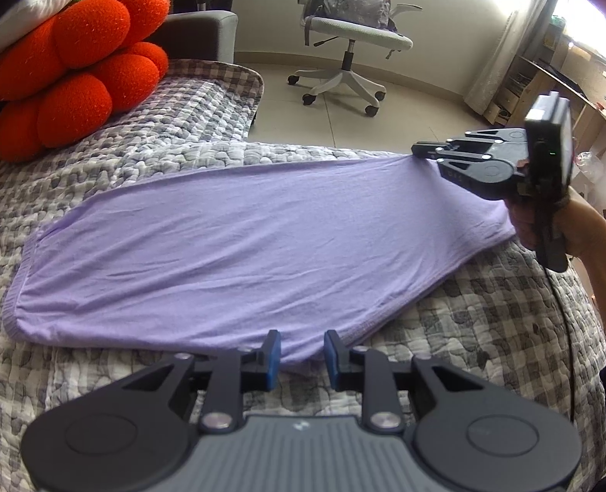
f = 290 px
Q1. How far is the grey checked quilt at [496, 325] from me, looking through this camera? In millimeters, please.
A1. 202 mm

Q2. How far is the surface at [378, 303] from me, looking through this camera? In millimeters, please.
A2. 193 mm

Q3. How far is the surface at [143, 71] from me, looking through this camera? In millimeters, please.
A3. 347 mm

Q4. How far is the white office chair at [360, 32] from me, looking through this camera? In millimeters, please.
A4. 1005 mm

